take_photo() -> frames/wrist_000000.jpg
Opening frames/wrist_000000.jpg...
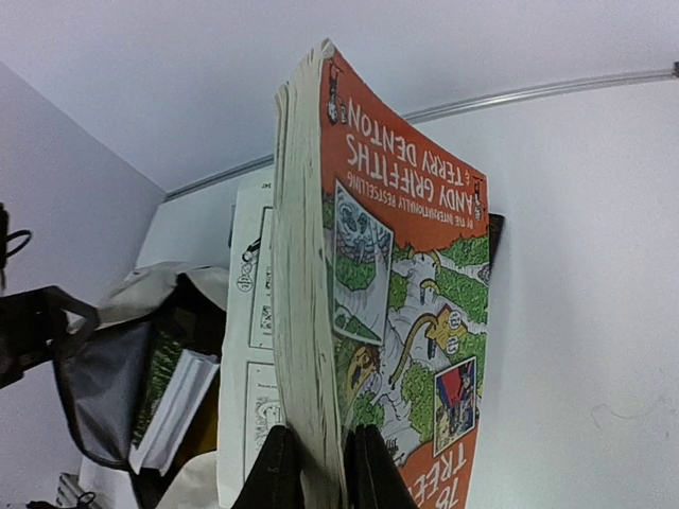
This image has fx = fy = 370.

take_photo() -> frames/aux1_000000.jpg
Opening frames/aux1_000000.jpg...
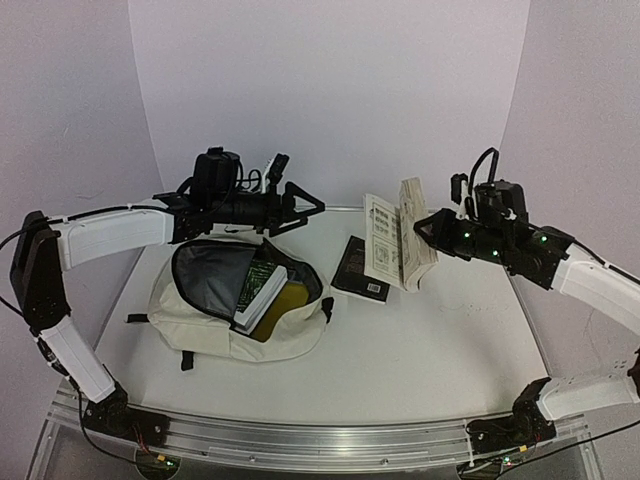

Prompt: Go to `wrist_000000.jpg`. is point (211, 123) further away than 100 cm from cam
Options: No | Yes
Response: No

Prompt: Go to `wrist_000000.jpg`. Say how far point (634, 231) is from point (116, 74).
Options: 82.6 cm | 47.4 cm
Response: 82.6 cm

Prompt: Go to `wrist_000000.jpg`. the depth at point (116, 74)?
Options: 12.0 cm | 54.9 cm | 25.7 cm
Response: 54.9 cm

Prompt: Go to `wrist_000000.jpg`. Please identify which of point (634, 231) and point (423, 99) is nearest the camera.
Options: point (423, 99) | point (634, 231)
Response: point (634, 231)

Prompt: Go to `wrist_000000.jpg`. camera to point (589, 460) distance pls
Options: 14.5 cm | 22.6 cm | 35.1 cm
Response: 22.6 cm

